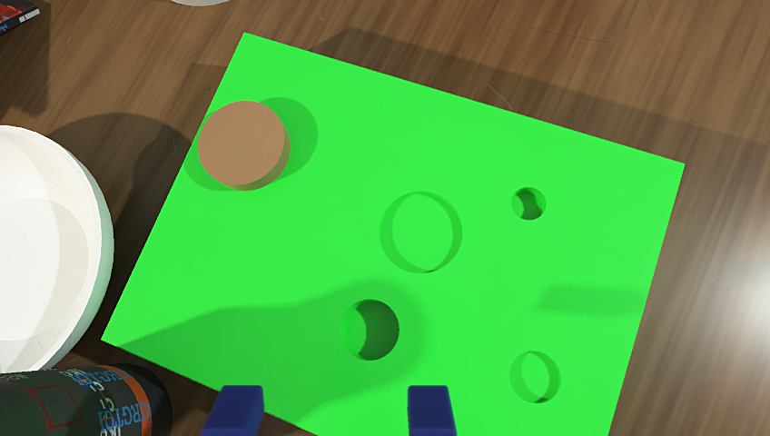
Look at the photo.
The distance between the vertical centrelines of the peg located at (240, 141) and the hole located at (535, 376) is 12.4 centimeters.
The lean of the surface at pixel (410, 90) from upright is 90°.
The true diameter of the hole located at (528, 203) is 1.1 centimeters.
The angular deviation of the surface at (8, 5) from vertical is 61°.
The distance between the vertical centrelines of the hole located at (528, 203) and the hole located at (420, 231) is 3.7 centimeters.
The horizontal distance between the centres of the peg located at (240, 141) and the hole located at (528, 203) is 10.0 centimeters.
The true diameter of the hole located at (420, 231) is 2.8 centimeters.
